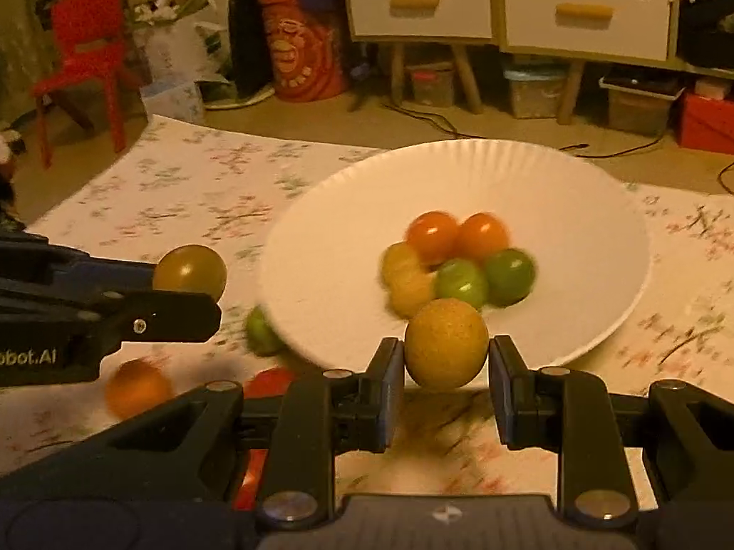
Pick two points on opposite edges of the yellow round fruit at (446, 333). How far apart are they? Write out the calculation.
True size ≈ 2.6 cm
Edges: (446, 298), (446, 390)
Size in pixels = 390 - 298 = 92 px
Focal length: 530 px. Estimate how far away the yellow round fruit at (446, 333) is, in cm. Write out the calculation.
Depth = focal length × true size / size in pixels = 530 × 2.6 / 92 = 15.0 cm
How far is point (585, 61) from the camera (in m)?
1.123
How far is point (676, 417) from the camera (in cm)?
7.8
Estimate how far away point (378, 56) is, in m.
1.367
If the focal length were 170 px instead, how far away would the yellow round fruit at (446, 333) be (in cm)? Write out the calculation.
Depth = focal length × true size / size in pixels = 170 × 2.6 / 92 = 4.8 cm
